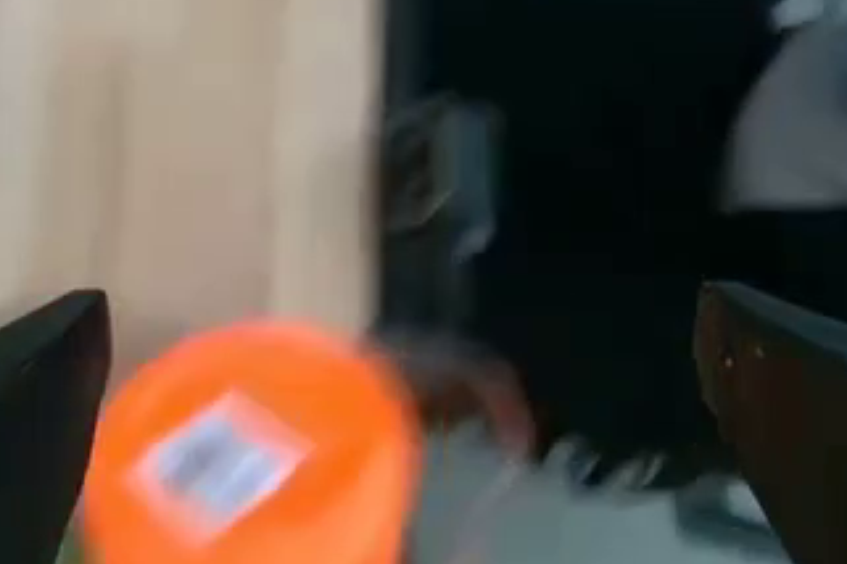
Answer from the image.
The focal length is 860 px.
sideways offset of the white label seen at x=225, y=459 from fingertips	left 3.8 centimetres
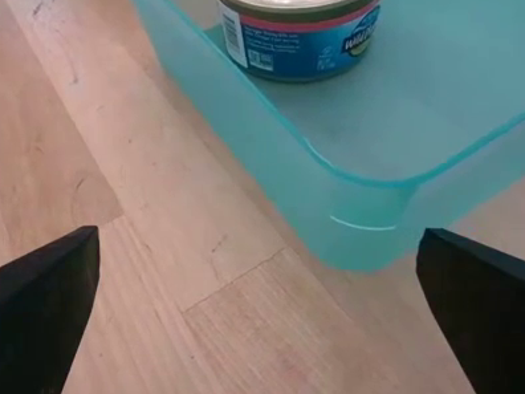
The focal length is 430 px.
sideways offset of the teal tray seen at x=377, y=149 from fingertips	right 5.8 centimetres
